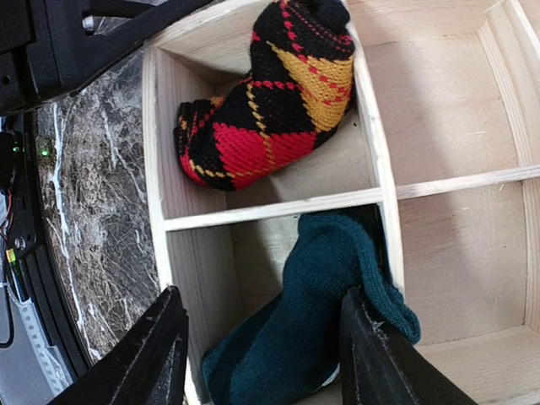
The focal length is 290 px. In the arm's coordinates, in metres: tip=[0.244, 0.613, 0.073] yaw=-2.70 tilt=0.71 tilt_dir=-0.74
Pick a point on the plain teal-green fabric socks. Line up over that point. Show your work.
Plain teal-green fabric socks: at (312, 312)
Where the gripper would land: (273, 299)
Error right in the picture: about 0.013 m
Error up in the picture: about -0.003 m
Picture right, in the arm's axes = (cos(yaw), sin(yaw)) = (cos(-2.70), sin(-2.70)) = (-0.904, -0.427)
Picture up, in the arm's axes = (-sin(yaw), cos(yaw)) = (0.427, -0.904)
Move = error right * picture right + error up * picture up = 0.013 * (-0.904, -0.427) + (-0.003) * (0.427, -0.904) = (-0.013, -0.003) m
Target = tip + move = (0.244, 0.613) + (-0.013, -0.003) = (0.231, 0.610) m
Length of the move = sqrt((-0.013)^2 + (-0.003)^2) = 0.013 m
Lined up before moving (within 0.02 m)? 0.013 < 0.02, so yes
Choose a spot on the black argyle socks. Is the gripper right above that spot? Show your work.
Black argyle socks: at (270, 110)
Where the gripper would land: (273, 299)
Error right in the picture: about -0.002 m
Error up in the picture: about 0.062 m
Picture right, in the arm's axes = (cos(yaw), sin(yaw)) = (cos(-2.70), sin(-2.70)) = (-0.904, -0.427)
Picture up, in the arm's axes = (-sin(yaw), cos(yaw)) = (0.427, -0.904)
Move = error right * picture right + error up * picture up = -0.002 * (-0.904, -0.427) + 0.062 * (0.427, -0.904) = (0.028, -0.055) m
Target = tip + move = (0.244, 0.613) + (0.028, -0.055) = (0.272, 0.558) m
Length of the move = sqrt(0.028^2 + (-0.055)^2) = 0.062 m
Lined up (within 0.02 m)? 0.062 >= 0.02, so no
